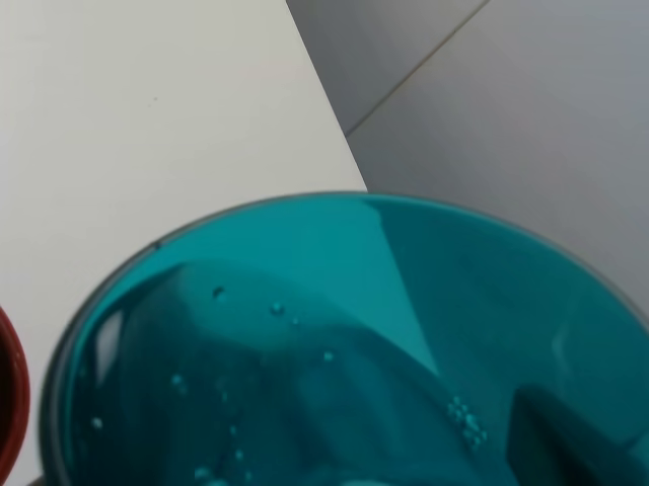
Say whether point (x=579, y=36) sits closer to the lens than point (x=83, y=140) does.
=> No.
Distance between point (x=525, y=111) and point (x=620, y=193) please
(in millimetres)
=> 94mm.
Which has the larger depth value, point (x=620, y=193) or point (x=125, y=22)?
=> Point (x=620, y=193).
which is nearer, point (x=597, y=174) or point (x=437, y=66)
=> Point (x=597, y=174).
